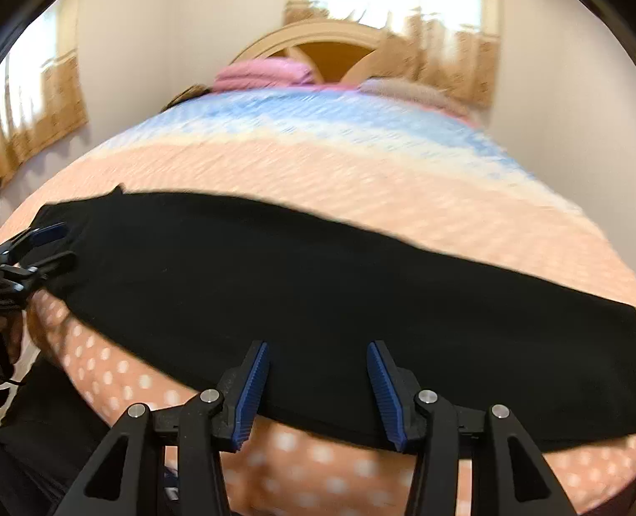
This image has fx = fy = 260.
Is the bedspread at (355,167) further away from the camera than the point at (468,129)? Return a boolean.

false

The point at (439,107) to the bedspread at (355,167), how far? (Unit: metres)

1.344

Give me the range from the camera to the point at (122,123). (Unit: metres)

1.349

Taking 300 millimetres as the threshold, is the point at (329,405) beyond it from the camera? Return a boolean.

false

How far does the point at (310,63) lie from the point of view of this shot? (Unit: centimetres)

144.2

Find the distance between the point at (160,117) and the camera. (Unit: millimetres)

863

